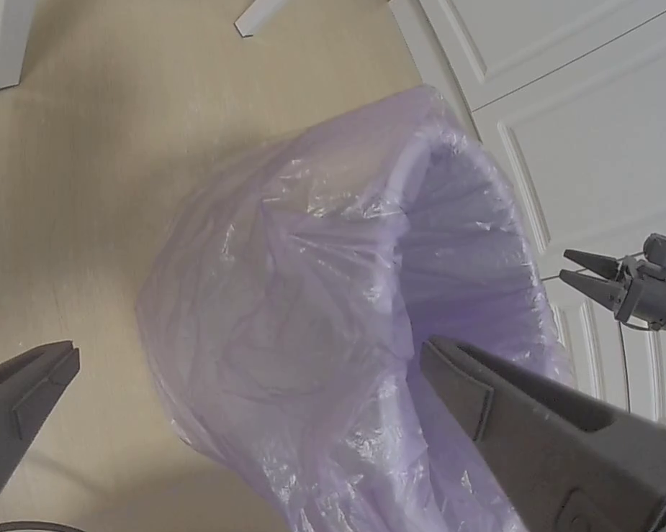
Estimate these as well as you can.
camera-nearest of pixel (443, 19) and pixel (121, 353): pixel (121, 353)
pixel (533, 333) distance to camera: 28.1 centimeters
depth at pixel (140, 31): 31.2 centimeters
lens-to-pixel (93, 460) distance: 24.5 centimeters
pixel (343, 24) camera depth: 65.5 centimeters
